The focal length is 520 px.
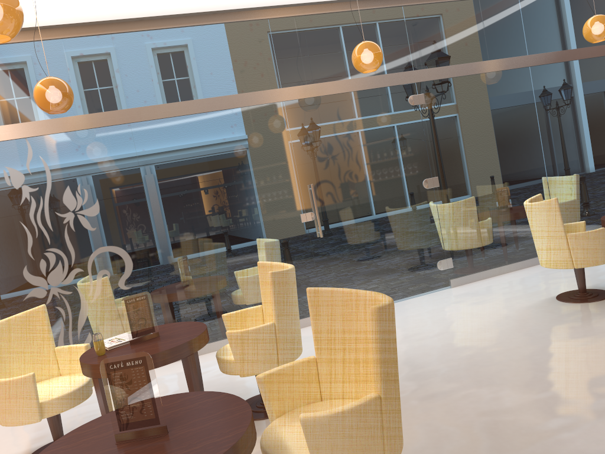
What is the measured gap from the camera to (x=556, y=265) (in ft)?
15.9

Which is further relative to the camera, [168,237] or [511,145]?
[511,145]

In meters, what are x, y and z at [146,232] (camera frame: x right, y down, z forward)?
(-1.59, 0.06, 5.37)

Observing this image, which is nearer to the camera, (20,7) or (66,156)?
(20,7)

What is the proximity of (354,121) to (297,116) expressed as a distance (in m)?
0.67

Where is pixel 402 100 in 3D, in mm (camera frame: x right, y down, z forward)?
(1169, -1481, 6151)

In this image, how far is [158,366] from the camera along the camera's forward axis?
3290mm

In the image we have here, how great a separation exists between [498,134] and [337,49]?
7.53 ft

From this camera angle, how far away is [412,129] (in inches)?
244

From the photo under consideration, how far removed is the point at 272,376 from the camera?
2538mm

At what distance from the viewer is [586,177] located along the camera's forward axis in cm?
692

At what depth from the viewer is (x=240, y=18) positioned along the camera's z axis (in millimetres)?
5593

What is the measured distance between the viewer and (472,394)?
3.40m

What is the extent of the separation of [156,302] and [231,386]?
1452 millimetres

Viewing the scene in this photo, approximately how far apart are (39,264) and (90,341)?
0.90m

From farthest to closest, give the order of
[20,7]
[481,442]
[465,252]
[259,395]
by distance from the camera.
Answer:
1. [465,252]
2. [259,395]
3. [481,442]
4. [20,7]

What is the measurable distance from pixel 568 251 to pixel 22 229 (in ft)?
16.8

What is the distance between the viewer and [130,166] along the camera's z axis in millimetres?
5312

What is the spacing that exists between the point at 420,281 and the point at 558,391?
3.05 meters

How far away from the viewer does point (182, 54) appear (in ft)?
17.8

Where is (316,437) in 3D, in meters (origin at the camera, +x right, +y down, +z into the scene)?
(0.05, 0.79, 1.96)

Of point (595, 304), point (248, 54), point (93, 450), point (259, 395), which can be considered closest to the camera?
point (93, 450)

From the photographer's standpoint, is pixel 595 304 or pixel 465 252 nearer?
pixel 595 304
